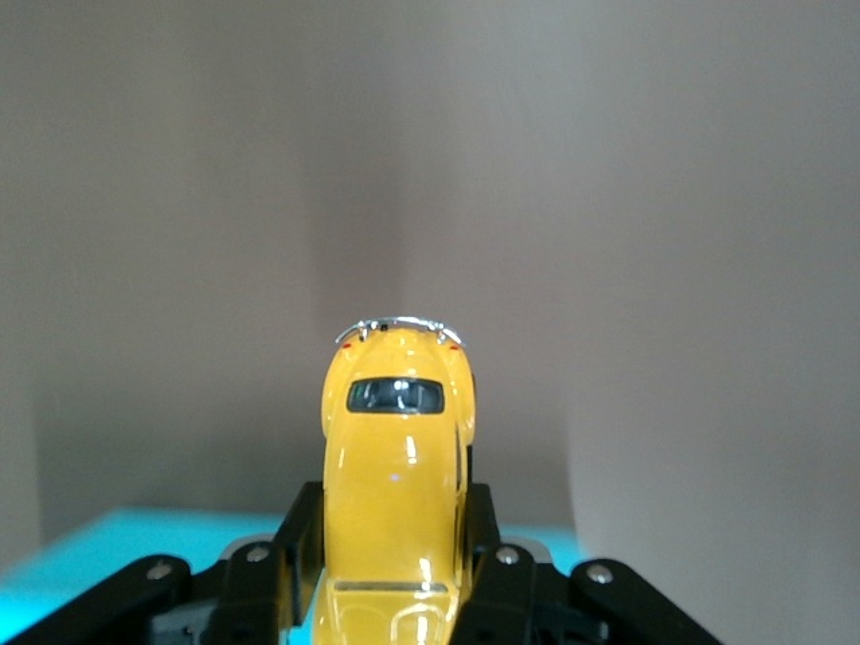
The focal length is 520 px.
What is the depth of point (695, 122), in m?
0.294
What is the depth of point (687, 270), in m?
0.303
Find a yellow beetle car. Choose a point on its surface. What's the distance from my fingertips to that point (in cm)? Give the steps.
Where the fingertips would meet: at (399, 513), depth ≈ 16.4 cm
Yellow beetle car: at (398, 390), depth ≈ 15.1 cm
Forward = object depth − fingertip depth = 15.1 − 16.4 = -1.3 cm
Right of the fingertips ≈ 0.1 cm
Down from the fingertips ≈ -4.1 cm
Distance = √(forward² + right² + down²) = √((-1.3)² + 0.1² + (-4.1)²) = 4.3 cm
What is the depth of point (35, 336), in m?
0.314
